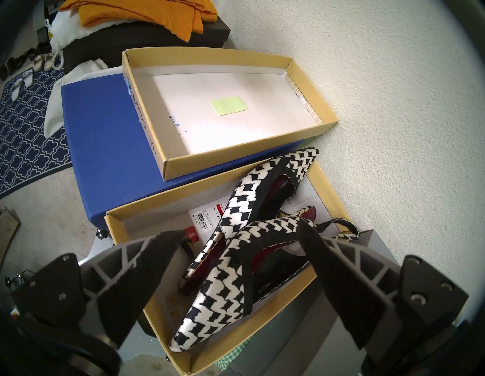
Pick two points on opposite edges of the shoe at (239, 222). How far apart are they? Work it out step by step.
Physical size: about 22.0 cm
Edge pixels: (185, 294), (294, 151)
Apparent size = sqrt((294 - 185)^2 + (294 - 151)^2) = 180 px
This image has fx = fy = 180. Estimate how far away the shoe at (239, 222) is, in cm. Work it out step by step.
Distance from the camera = focal length * physical size / apparent size = 180 * 22.0 / 180 = 22.0 cm
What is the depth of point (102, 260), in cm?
6.6
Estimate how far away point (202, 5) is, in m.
0.278
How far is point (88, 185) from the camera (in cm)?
14.3
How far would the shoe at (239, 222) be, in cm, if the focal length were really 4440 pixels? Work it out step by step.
Distance from the camera = focal length * physical size / apparent size = 4440 * 22.0 / 180 = 542.7 cm
